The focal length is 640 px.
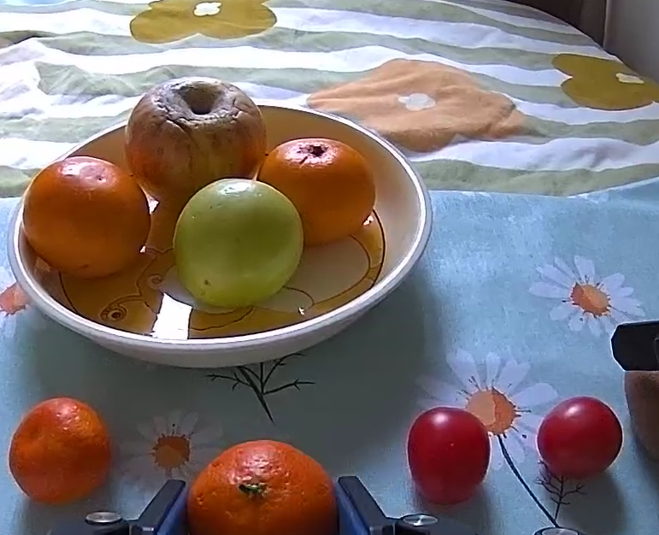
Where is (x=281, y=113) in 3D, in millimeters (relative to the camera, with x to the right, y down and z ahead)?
(-26, -90, 364)

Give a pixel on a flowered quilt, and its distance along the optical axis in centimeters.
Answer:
[18,58], 94.9 centimeters

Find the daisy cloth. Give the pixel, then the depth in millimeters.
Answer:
[528, 255], 327 millimeters

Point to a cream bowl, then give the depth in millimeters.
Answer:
(385, 289), 247 millimeters

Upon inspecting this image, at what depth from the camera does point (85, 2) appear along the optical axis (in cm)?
112.6

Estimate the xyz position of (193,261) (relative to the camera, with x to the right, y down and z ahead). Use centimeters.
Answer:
(-5.4, -0.3, 25.1)

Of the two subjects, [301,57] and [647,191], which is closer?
[647,191]

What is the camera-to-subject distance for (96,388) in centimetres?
24.7

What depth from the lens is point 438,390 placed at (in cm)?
25.6

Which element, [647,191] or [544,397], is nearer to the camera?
[544,397]

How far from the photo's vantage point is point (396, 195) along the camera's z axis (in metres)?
0.316

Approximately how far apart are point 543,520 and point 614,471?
41 millimetres

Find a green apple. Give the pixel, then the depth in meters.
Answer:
(237,241), 0.252 meters

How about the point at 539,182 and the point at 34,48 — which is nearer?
the point at 539,182

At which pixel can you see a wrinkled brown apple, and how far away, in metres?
(195, 139), 0.289 metres

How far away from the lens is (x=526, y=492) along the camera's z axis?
0.722 ft

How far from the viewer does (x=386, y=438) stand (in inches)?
9.33

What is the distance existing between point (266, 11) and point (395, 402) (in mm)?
968

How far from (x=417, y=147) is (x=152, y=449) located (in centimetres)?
59.2

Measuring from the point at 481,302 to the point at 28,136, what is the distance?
71.1cm

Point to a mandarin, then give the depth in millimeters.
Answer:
(261,514), 122 millimeters

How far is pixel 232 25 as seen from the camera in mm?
1025

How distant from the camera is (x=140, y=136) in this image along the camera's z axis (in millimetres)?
293
